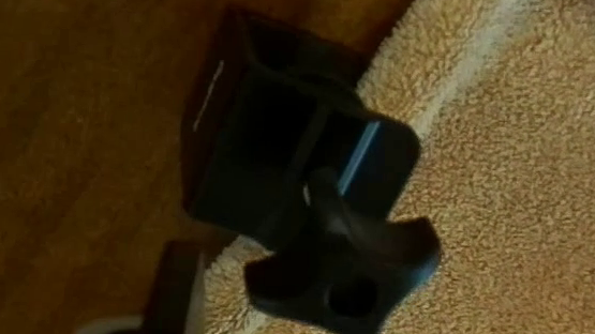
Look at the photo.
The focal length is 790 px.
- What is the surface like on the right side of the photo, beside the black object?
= Fuzzy tan fabric
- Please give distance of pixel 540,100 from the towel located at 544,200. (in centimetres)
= 4.2
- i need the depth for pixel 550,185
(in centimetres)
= 30.0
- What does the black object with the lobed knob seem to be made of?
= Black plastic
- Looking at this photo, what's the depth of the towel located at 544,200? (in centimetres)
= 30.3
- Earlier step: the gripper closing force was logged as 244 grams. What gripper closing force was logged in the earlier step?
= The logged gripper closing force was 244 grams.
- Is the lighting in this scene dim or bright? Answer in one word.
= Dim
